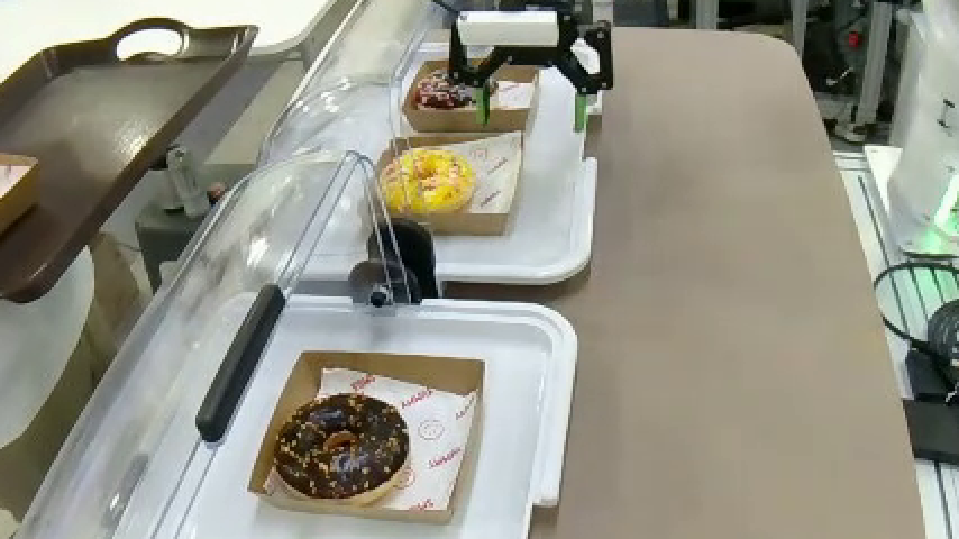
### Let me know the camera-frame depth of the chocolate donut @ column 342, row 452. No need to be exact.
55 centimeters or so.

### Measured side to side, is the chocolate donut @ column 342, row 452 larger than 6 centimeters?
yes

